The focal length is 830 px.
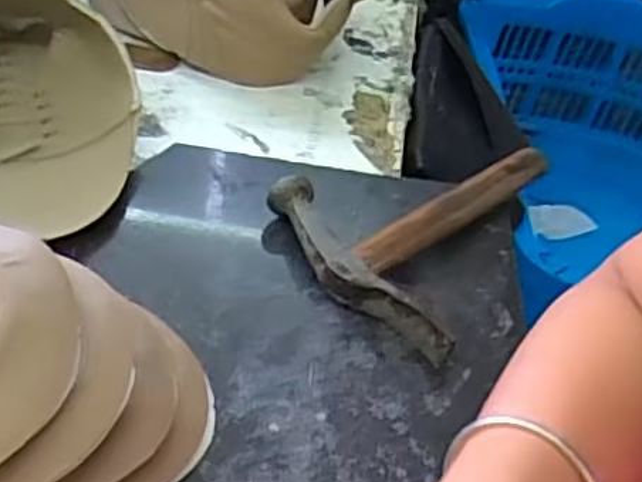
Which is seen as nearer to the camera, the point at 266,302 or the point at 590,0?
the point at 266,302

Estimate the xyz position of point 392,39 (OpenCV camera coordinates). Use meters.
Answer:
(0.061, -0.177, 0.737)

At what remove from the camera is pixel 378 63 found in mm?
707

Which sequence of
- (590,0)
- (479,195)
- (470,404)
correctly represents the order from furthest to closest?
(590,0) > (479,195) > (470,404)

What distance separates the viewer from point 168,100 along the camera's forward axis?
0.633 m

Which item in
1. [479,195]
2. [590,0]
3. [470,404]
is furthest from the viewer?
[590,0]

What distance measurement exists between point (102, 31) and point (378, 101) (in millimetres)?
227

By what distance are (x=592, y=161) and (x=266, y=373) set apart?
835mm

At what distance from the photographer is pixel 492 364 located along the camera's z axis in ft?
1.560

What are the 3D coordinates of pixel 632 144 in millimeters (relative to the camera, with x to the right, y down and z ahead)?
(417, -130, 1162)

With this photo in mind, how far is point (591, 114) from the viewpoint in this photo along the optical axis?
1171 millimetres

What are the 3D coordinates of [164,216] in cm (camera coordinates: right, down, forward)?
(-10.0, -1.5, 51.7)

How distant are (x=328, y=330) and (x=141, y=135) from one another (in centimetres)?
22.5

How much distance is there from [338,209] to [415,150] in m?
0.112

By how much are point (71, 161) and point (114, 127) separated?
3.6 cm

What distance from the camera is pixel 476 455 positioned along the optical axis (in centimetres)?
29.8

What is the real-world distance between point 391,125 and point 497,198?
0.122 meters

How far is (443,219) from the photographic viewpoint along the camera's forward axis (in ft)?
1.732

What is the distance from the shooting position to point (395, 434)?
0.435 metres

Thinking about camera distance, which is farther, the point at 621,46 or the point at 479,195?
the point at 621,46

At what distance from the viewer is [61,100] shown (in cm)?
55.1

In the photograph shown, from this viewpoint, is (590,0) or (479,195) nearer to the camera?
(479,195)

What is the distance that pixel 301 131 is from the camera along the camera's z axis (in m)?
0.629
